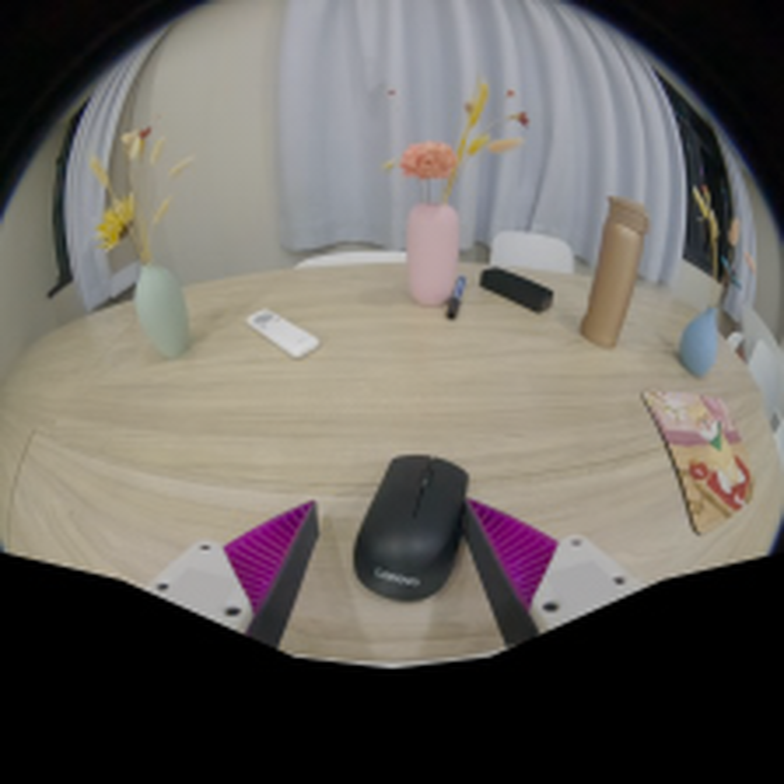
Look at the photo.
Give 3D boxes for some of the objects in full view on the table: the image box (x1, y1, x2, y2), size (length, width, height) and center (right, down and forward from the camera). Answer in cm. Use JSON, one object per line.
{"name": "black computer mouse", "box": [354, 455, 469, 602], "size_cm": [9.1, 5.2, 4.6], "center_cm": [1.4, 7.9, 16.6]}

